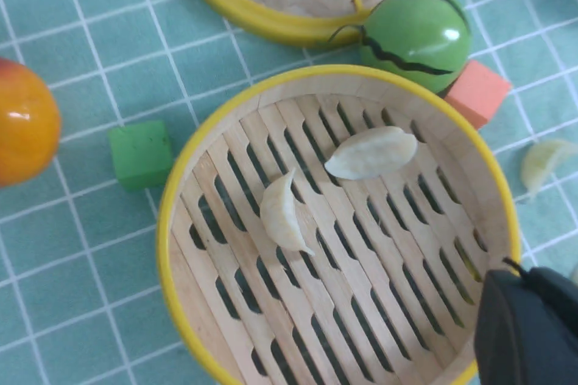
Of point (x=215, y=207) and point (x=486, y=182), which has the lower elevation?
point (x=215, y=207)
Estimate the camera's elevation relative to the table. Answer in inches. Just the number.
15.1
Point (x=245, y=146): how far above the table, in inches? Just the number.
1.2
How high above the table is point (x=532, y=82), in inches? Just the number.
0.0
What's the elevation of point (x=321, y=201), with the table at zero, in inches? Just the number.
1.2
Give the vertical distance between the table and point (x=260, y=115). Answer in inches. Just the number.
1.2
